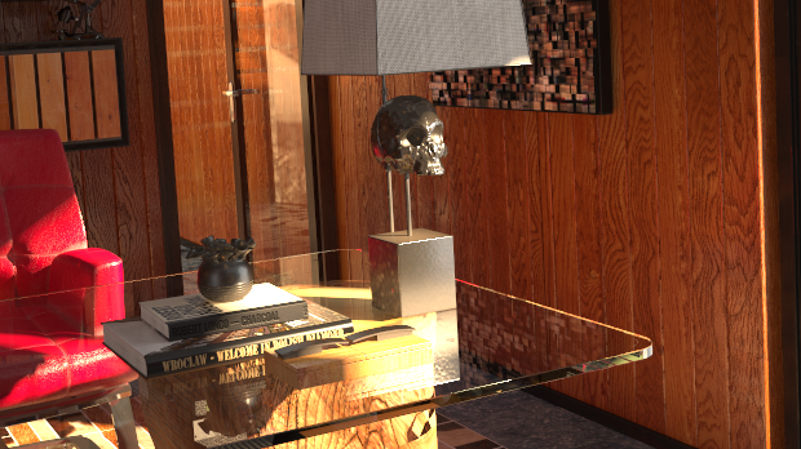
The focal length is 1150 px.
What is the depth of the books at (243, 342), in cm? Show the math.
Endpoints: (109, 349), (353, 326)
Actual size ≈ 43.1 cm
Size in pixels = √((353 − 109)² + (349 − 326)²) = 245 px
Depth = focal length × actual size ÷ size in pixels = 1150 × 43.1 ÷ 245 = 202.3 cm
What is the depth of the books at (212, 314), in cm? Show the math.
Endpoints: (144, 322), (301, 297)
Actual size ≈ 28.1 cm
Size in pixels = √((301 − 144)² + (322 − 297)²) = 159 px
Depth = focal length × actual size ÷ size in pixels = 1150 × 28.1 ÷ 159 = 203.2 cm
